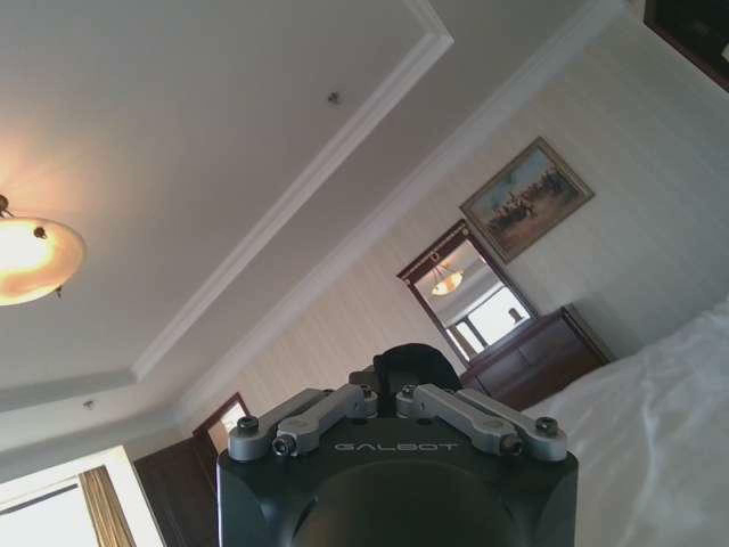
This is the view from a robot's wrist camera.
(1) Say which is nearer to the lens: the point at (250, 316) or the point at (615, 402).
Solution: the point at (615, 402)
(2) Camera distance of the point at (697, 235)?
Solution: around 2.88 m
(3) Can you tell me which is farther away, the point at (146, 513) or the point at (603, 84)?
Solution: the point at (146, 513)
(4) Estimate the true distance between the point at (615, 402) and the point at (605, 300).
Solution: around 2.52 m
